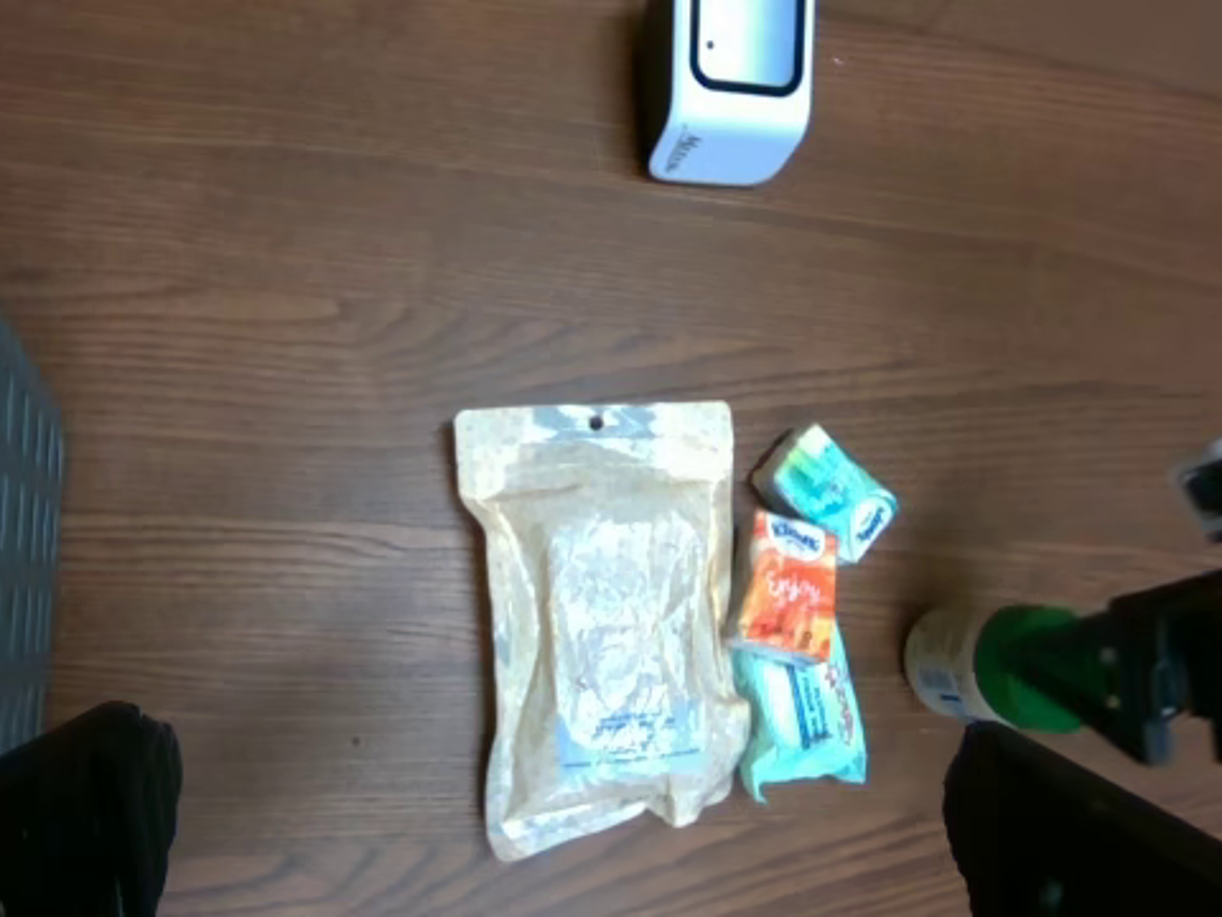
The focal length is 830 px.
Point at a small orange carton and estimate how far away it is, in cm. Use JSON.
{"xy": [785, 625], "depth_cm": 43.6}
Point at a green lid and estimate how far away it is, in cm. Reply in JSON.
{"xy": [1022, 704], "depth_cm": 42.6}
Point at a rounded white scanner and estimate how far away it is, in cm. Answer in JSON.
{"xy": [729, 49], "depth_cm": 46.7}
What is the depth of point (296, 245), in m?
0.454
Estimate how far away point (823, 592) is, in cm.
44.5
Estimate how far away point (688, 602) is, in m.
0.444
